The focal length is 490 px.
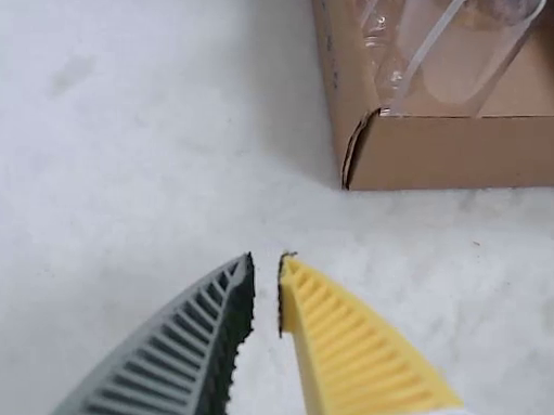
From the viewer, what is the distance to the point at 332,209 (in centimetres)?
21.3

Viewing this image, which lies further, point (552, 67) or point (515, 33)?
point (552, 67)

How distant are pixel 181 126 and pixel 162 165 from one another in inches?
0.97

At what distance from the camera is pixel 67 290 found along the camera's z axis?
0.187 meters

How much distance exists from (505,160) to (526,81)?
0.092 metres

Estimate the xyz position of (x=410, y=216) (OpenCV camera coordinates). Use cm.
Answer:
(5.9, 0.4, 21.3)

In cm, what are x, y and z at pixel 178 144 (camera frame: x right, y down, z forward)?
(-4.6, -2.9, 22.8)

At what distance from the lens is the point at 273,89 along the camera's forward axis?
0.824ft

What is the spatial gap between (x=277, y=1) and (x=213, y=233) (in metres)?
0.163

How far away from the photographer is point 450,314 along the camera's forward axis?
190 millimetres

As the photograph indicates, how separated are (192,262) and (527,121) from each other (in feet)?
0.450

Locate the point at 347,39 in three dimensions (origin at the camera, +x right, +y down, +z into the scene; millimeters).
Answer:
(29, -70, 201)

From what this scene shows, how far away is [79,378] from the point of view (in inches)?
6.73

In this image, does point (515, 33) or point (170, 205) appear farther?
point (170, 205)

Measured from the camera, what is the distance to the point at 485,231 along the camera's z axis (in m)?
0.211

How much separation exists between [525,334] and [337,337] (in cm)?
12.0

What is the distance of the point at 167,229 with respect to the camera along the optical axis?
20.3 centimetres

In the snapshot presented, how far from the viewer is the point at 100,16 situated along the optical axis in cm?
27.4

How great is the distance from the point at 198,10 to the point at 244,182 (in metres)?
0.125

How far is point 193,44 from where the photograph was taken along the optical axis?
266mm

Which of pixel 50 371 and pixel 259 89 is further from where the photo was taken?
pixel 259 89
